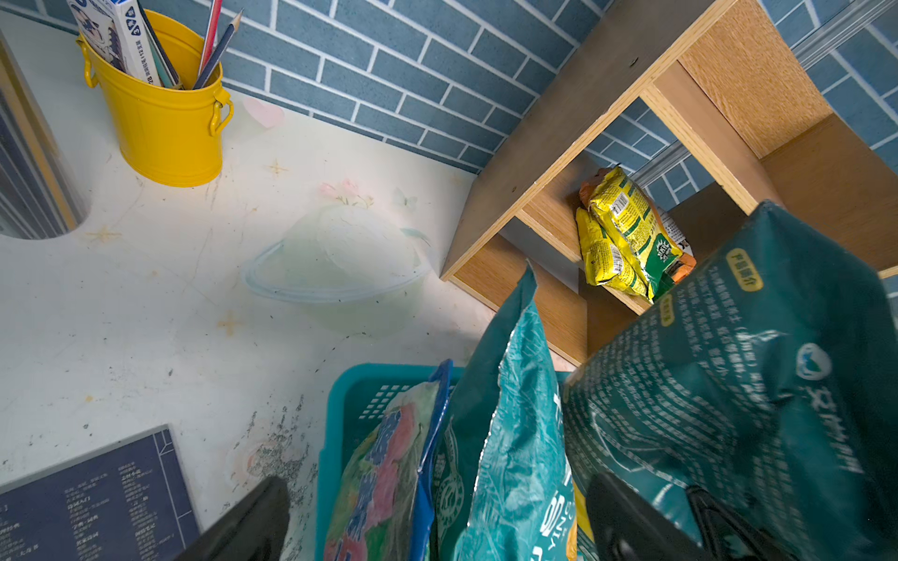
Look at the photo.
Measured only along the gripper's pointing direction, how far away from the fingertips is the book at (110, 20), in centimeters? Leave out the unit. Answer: 22.2
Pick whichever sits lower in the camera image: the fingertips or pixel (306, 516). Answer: pixel (306, 516)
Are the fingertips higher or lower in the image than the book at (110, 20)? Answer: lower
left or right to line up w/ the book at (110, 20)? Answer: left
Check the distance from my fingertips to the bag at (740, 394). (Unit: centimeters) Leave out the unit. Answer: 17.7
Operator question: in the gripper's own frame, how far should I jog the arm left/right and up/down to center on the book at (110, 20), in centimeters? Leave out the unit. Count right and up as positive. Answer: -23.3, 15.3
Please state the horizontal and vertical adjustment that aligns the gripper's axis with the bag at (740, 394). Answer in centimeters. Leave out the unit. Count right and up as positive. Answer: 16.1, -3.0
